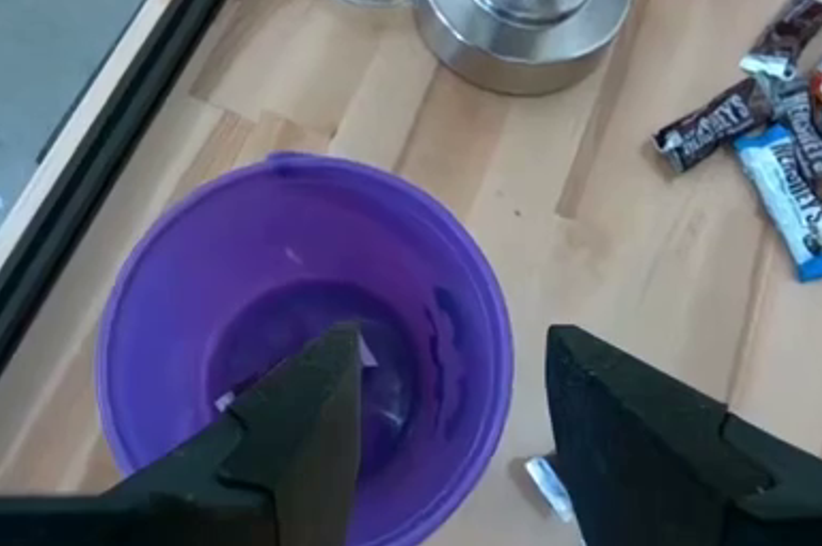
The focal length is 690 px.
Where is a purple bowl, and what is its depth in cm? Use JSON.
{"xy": [165, 299], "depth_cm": 27.9}
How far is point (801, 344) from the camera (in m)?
0.380
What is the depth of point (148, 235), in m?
0.251
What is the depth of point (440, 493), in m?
0.242
